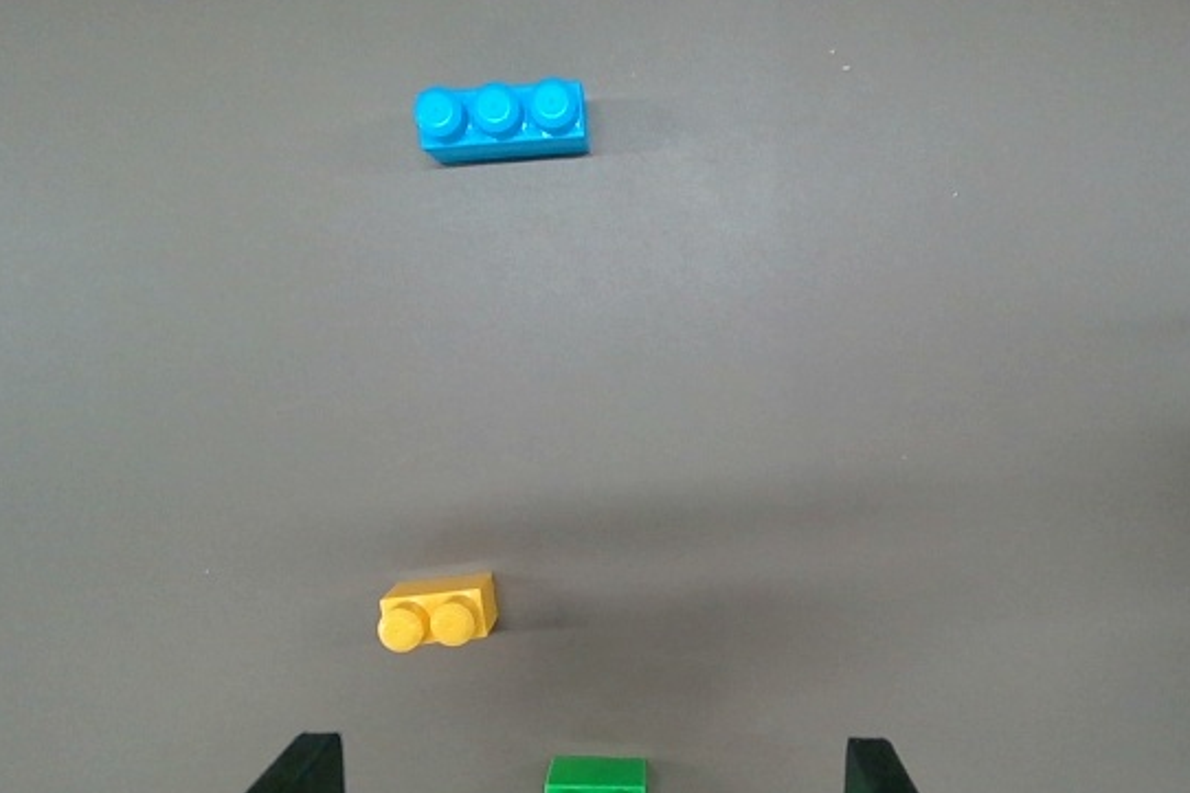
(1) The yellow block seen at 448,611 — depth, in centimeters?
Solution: Its depth is about 50 cm.
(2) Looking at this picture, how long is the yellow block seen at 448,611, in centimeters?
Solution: It's about 7 cm long.
